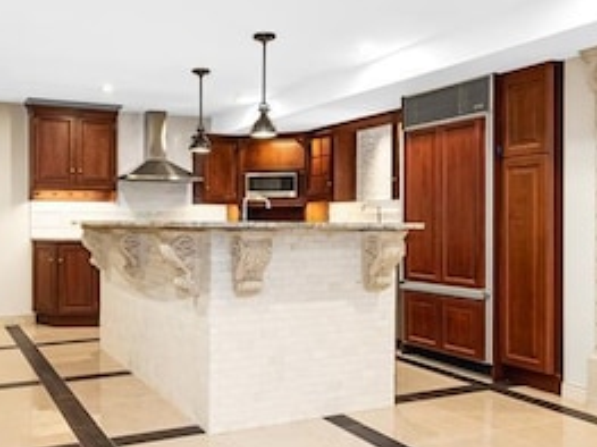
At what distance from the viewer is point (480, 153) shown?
5533 millimetres

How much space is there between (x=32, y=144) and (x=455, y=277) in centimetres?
490

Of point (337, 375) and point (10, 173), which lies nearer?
point (337, 375)

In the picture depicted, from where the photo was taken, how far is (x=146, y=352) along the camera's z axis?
4.80 m

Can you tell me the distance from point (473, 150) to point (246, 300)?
8.70ft

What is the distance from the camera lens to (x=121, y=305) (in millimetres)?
5362

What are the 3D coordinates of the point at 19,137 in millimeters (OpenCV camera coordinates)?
(-3372, -1040, 7329)

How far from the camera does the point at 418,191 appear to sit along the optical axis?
6.19 metres

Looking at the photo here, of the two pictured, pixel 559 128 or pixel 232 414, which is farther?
pixel 559 128

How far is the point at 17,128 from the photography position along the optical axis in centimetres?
732

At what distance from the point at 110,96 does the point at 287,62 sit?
7.76ft

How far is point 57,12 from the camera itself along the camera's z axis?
4279mm

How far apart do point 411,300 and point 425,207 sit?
2.93 feet

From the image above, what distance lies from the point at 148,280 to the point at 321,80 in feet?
9.73

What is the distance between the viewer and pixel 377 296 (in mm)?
4473

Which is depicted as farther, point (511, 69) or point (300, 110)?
point (300, 110)

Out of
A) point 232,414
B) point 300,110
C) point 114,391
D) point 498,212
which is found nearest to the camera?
point 232,414

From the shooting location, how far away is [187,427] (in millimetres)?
3832

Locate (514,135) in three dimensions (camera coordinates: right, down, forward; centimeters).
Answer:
(166, -70, 529)

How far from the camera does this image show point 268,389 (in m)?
4.01

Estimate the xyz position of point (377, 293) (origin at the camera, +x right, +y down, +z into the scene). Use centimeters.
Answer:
(52, 48, 447)

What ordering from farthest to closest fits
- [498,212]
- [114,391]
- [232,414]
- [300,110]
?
1. [300,110]
2. [498,212]
3. [114,391]
4. [232,414]

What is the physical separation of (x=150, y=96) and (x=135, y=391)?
3.76 meters
